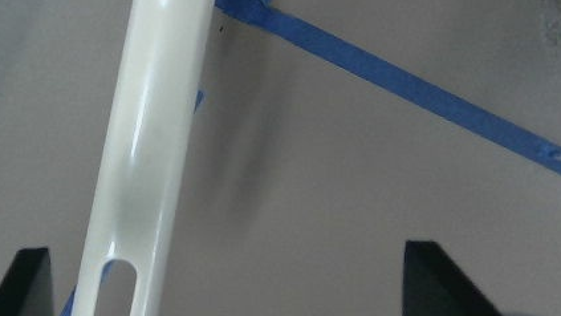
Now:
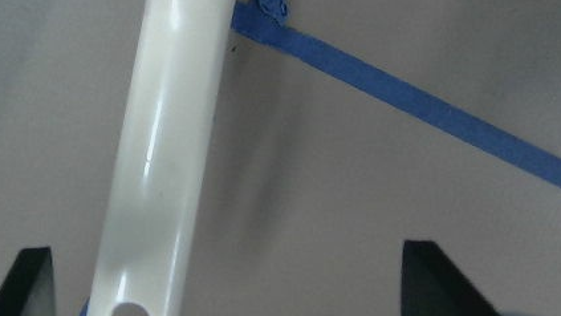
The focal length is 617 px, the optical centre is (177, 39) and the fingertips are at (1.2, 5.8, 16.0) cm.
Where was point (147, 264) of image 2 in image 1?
[133, 230]
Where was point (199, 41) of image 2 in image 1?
[185, 20]
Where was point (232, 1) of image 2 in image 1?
out of view
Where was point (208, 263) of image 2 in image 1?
[197, 229]
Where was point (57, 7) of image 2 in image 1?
out of view
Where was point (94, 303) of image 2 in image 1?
[86, 260]
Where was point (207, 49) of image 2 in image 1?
[192, 28]
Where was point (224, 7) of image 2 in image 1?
out of view
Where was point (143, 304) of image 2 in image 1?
[133, 262]
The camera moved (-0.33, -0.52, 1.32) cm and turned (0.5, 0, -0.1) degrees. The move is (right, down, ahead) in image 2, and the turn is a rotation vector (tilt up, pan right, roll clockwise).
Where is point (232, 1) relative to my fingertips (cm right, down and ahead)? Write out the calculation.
In image 1: out of view, so can't triangulate
Estimated depth ≈ 16.3 cm
Right of the camera = (x - centre x) * depth / focal length = (232 - 177) * 16.3 / 617 = 1.5 cm
Down from the camera = (y - centre y) * depth / focal length = (1 - 39) * 16.3 / 617 = -1.0 cm
From the fingertips = (right, down, depth) - fingertips = (1.5, -1.0, 16.3) - (1.2, 5.8, 16.0) = (0.3, -6.8, 0.3) cm
Between the fingers? no
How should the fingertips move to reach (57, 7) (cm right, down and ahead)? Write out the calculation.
In image 1: out of view, so can't triangulate
Estimated depth ≈ 22.1 cm
Right of the camera = (x - centre x) * depth / focal length = (57 - 177) * 22.1 / 617 = -4.3 cm
Down from the camera = (y - centre y) * depth / focal length = (7 - 39) * 22.1 / 617 = -1.1 cm
From the fingertips = (right, down, depth) - fingertips = (-4.3, -1.1, 22.1) - (1.2, 5.8, 16.0) = (-5.5, -6.9, 6.1) cm
Between the fingers? no
